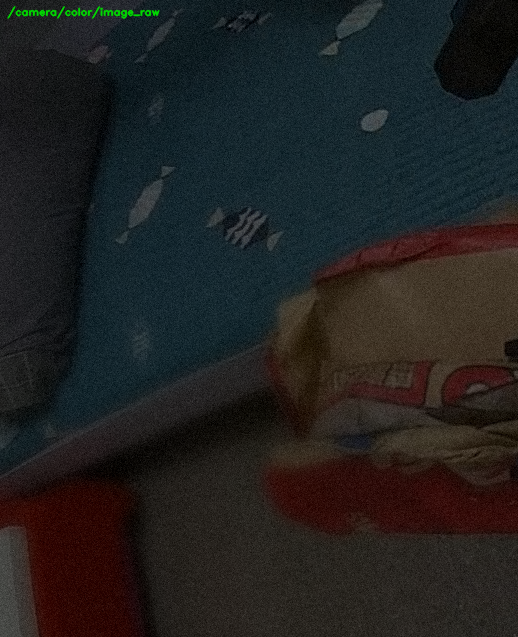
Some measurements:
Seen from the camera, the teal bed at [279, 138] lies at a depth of 34.9 inches.
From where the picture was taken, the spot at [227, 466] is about 51.2 inches away.
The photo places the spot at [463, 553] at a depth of 35.5 inches.
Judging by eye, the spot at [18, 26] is 57.9 inches from the camera.
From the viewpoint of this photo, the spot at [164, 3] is 54.2 inches away.
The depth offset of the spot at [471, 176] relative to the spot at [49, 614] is -16.6 inches.
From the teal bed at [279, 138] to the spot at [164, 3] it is 31.9 inches.
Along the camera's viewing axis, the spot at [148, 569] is 53.9 inches out.
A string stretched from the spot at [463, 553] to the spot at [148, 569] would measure 32.9 inches.
